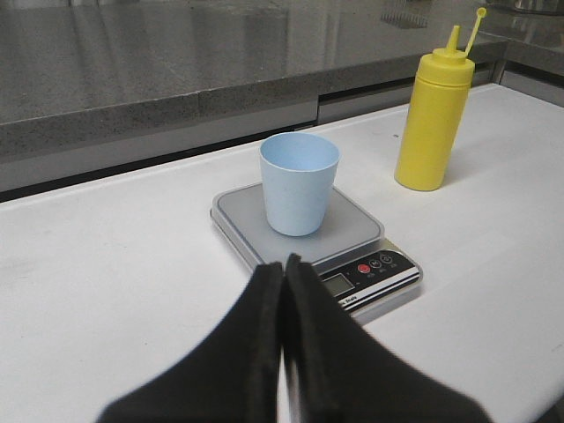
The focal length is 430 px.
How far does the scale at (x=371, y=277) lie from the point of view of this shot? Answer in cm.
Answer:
Its depth is about 40.9 cm.
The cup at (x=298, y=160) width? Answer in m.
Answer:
0.064 m
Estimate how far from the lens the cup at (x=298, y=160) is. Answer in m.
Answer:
The cup at (x=298, y=160) sits about 0.445 m away.
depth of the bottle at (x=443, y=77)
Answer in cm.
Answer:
Looks like 48.0 cm.
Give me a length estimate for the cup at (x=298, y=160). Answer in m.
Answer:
Somewhere around 0.103 m.
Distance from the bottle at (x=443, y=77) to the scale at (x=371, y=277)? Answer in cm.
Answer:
Roughly 23.8 cm.
